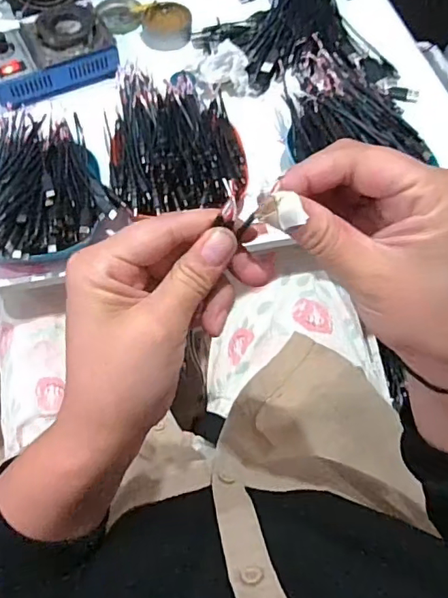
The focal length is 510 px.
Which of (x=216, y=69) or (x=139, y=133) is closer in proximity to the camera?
(x=139, y=133)

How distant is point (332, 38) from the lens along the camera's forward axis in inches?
24.15

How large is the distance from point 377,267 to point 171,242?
9.2 centimetres

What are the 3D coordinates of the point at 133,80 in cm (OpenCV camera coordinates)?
(-9.6, -23.2, 51.6)

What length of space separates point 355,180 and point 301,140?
12.29 inches

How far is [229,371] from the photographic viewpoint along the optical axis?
0.579 m

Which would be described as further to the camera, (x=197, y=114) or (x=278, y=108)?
(x=278, y=108)

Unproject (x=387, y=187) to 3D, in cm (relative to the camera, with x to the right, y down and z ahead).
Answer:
(7.0, -4.9, 22.2)

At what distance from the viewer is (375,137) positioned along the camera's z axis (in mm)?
501

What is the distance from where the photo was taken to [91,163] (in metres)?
0.494

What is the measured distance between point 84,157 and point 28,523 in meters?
0.346

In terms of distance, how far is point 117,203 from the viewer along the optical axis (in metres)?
0.467

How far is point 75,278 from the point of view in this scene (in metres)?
0.233

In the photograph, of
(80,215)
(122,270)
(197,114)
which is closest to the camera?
(122,270)

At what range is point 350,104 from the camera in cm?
52.0

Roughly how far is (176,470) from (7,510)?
15.0cm

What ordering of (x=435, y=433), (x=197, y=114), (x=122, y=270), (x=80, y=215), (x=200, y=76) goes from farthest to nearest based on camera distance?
1. (x=200, y=76)
2. (x=197, y=114)
3. (x=80, y=215)
4. (x=435, y=433)
5. (x=122, y=270)

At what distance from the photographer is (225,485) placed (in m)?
0.360

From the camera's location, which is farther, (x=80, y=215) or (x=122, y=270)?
(x=80, y=215)

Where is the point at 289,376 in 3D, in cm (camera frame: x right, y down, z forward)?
(6.2, 7.3, 51.1)

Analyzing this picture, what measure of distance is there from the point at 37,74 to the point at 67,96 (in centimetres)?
6.2

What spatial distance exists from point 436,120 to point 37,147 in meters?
0.440

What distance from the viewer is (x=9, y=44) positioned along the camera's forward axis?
55.2 centimetres
